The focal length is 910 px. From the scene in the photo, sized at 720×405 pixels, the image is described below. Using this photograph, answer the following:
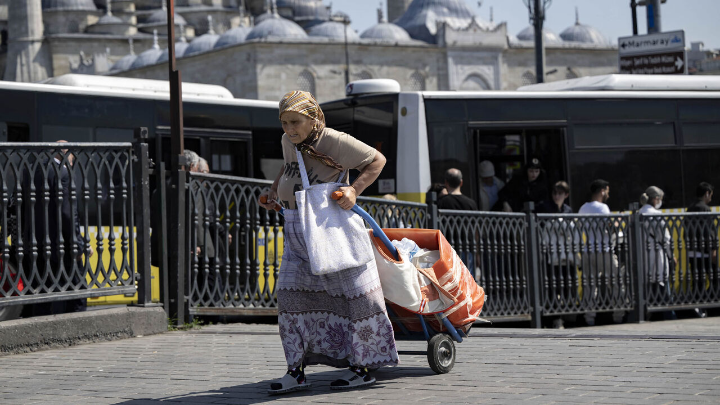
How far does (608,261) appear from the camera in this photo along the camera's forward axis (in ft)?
33.4

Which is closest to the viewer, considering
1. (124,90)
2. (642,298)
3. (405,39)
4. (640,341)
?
(640,341)

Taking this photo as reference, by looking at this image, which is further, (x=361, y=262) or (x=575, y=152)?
(x=575, y=152)

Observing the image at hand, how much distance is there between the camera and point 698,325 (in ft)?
31.7

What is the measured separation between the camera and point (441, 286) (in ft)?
16.1

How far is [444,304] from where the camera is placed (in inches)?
195

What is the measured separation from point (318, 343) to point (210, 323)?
335cm

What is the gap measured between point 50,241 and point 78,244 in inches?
9.0

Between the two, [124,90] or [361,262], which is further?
[124,90]

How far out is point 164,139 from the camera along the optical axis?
12141 mm

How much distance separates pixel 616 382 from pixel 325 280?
1.51 metres

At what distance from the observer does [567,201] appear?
12305 millimetres

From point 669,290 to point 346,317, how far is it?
6.89m

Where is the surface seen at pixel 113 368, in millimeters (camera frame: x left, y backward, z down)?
(1493, -5527, 1003)

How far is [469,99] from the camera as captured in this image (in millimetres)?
12289

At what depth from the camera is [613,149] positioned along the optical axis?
41.7ft

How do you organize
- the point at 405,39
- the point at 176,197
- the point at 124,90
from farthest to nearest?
the point at 405,39
the point at 124,90
the point at 176,197

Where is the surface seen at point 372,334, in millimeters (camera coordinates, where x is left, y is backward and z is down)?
(-64, -4594, 664)

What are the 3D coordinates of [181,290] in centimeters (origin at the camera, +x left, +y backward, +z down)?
(143, -731, 71)

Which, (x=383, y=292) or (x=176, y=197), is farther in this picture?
(x=176, y=197)

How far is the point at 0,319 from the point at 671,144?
9.52 metres

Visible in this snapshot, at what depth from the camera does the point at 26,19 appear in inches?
2675

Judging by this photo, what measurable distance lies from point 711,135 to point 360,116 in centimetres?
517
